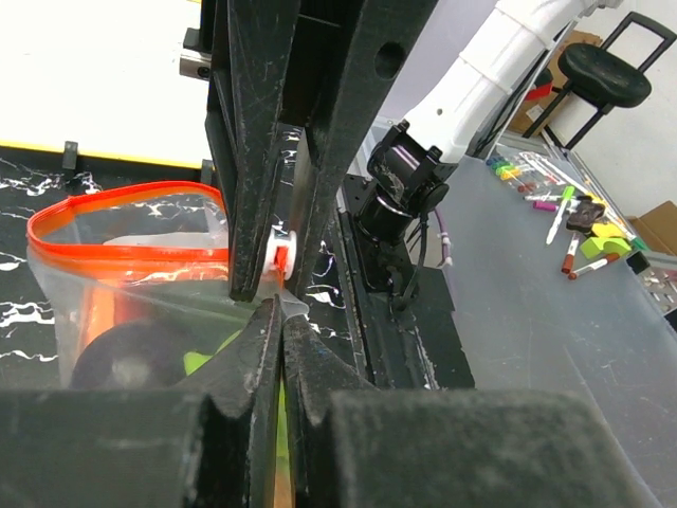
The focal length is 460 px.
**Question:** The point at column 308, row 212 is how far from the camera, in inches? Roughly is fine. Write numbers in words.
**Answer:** five inches

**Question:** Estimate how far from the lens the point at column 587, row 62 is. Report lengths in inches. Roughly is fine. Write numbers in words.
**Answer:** sixty-nine inches

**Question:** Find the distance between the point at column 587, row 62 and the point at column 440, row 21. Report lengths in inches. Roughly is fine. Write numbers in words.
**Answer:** fifty-two inches

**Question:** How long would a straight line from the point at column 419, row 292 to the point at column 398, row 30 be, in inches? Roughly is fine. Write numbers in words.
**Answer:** eighteen inches

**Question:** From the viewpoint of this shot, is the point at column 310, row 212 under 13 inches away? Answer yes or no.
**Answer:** yes

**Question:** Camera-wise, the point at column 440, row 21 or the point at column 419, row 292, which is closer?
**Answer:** the point at column 419, row 292

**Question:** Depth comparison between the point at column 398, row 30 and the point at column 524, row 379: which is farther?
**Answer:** the point at column 524, row 379

